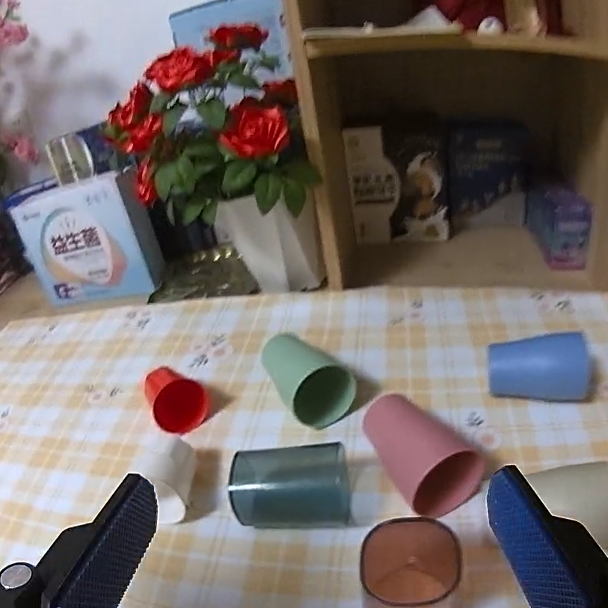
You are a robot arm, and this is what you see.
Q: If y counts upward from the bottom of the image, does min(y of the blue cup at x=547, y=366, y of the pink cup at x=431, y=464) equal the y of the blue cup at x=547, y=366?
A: No
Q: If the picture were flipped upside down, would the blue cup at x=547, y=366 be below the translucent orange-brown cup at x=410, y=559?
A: Yes
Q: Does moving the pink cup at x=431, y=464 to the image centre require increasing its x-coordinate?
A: No
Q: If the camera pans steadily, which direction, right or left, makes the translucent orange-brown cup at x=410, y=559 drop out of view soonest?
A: Left
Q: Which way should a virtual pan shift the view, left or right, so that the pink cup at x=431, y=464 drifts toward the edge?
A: Left
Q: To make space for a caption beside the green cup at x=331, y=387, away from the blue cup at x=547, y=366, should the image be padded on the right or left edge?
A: Left
